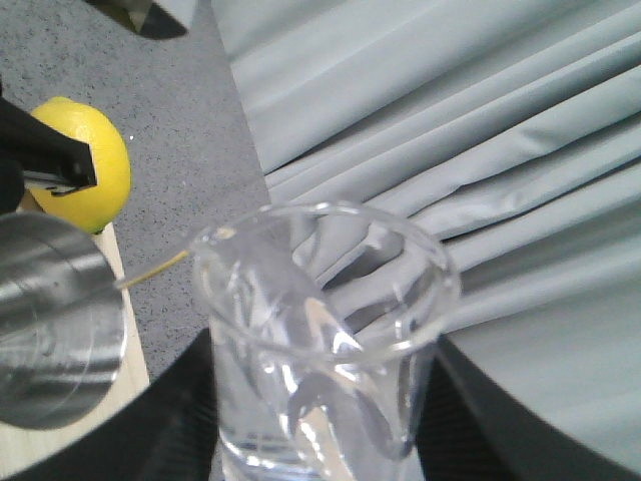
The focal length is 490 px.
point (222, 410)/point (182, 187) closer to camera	point (222, 410)
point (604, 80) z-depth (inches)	21.5
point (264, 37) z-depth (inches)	29.6
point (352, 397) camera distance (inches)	4.9
